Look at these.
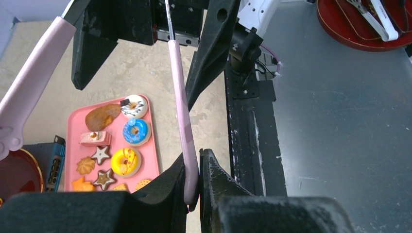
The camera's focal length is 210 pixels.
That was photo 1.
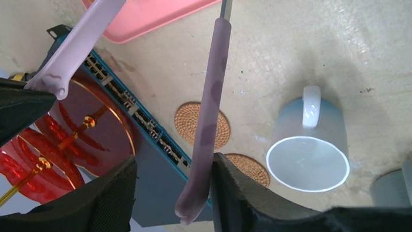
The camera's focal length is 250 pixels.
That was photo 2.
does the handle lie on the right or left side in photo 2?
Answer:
right
